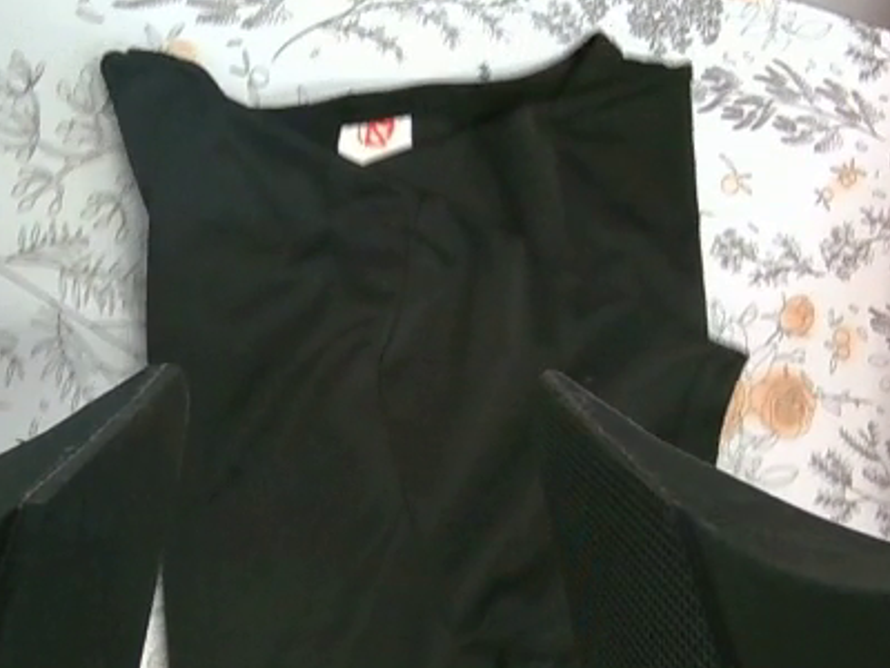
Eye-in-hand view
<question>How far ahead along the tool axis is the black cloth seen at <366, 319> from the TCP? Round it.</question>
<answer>Around 4 inches to go.</answer>
